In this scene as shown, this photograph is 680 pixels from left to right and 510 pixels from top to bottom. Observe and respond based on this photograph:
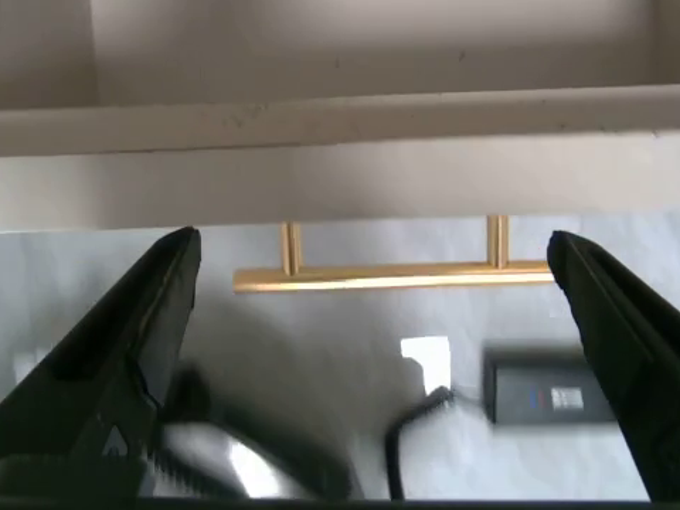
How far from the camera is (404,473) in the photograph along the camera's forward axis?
28.64 inches

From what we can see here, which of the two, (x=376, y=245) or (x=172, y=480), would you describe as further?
(x=376, y=245)

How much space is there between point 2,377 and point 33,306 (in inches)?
5.42

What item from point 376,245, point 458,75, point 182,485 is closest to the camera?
point 458,75

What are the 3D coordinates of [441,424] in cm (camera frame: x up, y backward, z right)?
(-26.2, -70.7, 15.6)

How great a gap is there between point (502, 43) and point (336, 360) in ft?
1.712

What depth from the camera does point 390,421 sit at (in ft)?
2.322

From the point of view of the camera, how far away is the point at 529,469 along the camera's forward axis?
71.6cm

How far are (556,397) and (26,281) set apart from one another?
81.5 centimetres

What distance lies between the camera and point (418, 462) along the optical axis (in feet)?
2.366

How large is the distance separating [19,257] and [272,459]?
0.516 m

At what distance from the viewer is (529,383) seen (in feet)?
2.193

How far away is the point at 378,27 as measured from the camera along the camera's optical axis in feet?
0.858

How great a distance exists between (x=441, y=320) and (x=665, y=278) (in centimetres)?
31.8

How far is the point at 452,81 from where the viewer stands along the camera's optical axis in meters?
0.261

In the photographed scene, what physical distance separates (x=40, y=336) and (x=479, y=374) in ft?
2.219

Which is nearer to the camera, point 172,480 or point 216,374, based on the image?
point 172,480

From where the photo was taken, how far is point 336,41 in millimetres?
260

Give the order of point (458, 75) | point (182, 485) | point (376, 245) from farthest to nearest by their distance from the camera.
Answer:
point (376, 245) → point (182, 485) → point (458, 75)

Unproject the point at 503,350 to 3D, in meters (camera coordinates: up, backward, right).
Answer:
(-0.142, -0.676, 0.241)

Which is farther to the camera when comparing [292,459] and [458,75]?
[292,459]

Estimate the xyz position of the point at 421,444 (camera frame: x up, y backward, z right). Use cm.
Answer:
(-29.6, -71.5, 12.7)

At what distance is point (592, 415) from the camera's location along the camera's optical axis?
0.680 metres
